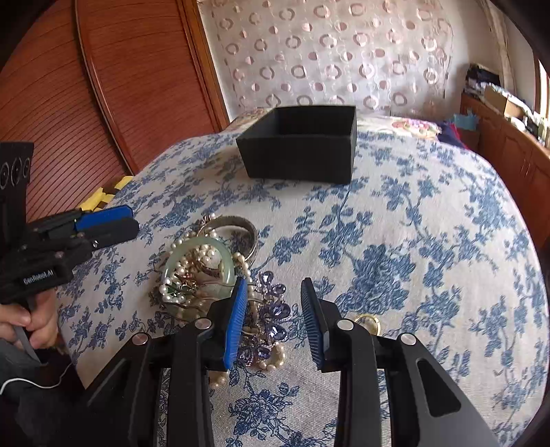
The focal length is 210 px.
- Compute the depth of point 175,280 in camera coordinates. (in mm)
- About 159 mm from the camera.
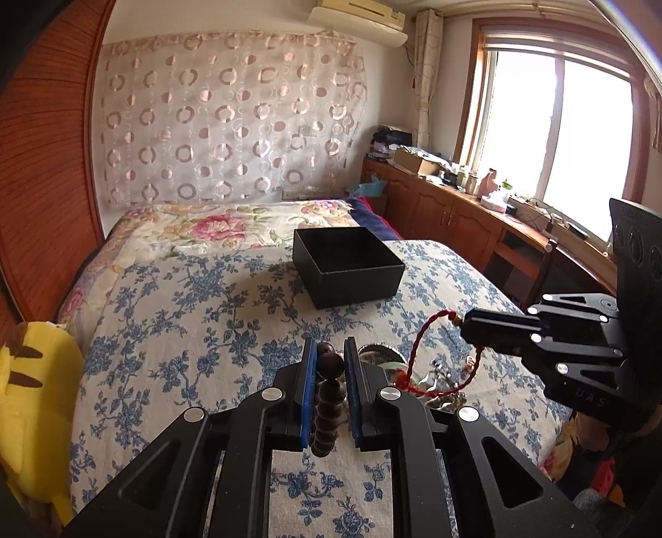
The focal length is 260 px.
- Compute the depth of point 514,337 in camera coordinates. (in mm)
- About 115 mm from the camera.
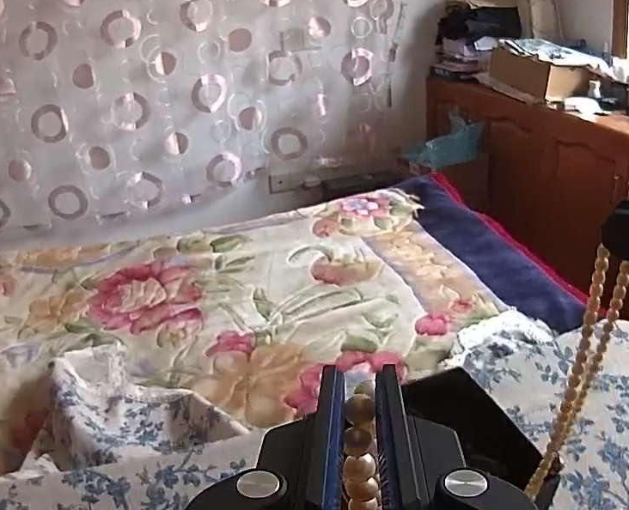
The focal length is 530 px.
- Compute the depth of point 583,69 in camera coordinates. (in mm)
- About 1590 mm from the camera.
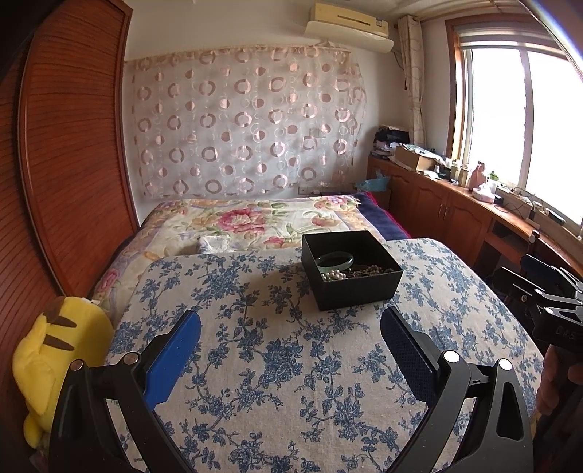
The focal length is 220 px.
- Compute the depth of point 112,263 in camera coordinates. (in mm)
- About 722 mm from the camera.
